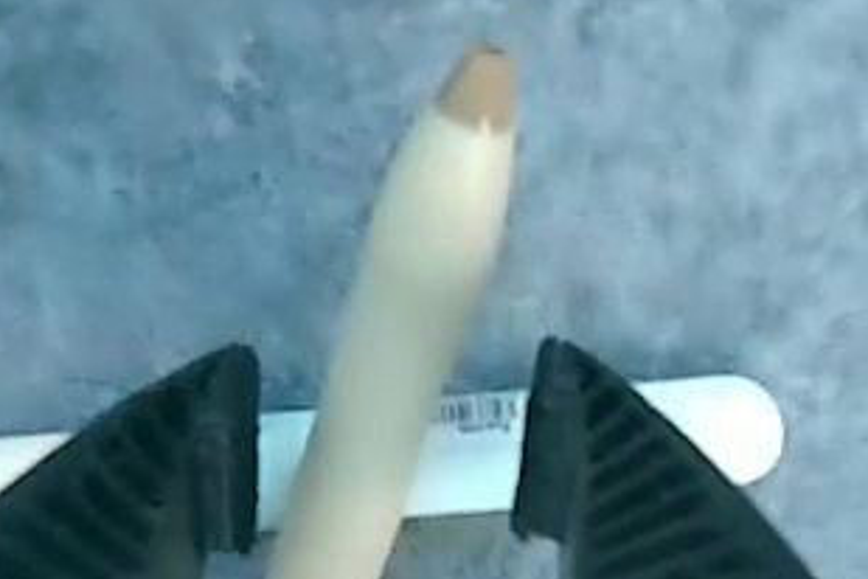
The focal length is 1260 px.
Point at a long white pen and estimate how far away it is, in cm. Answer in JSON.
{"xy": [445, 192], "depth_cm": 10.4}
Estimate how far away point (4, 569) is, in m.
0.09
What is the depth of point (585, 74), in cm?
12.7
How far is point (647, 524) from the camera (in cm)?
10.1
